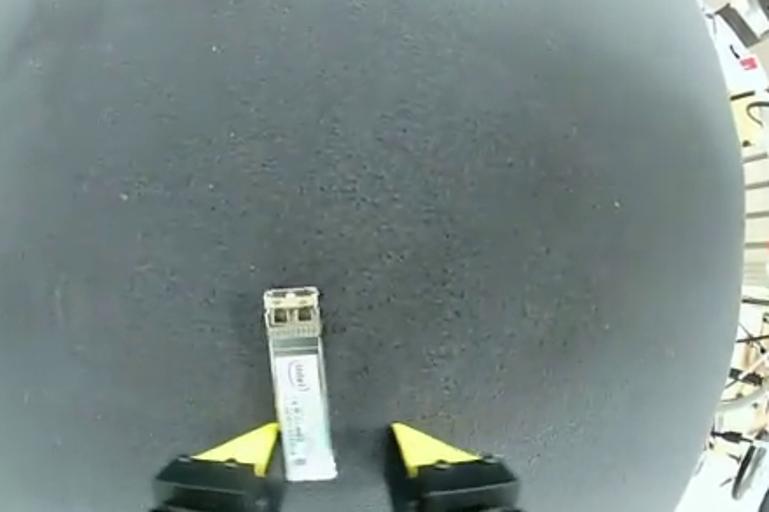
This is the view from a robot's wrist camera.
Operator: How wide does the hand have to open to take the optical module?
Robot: Roughly 13 mm.
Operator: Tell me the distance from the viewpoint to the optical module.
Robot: Looks like 91 mm.
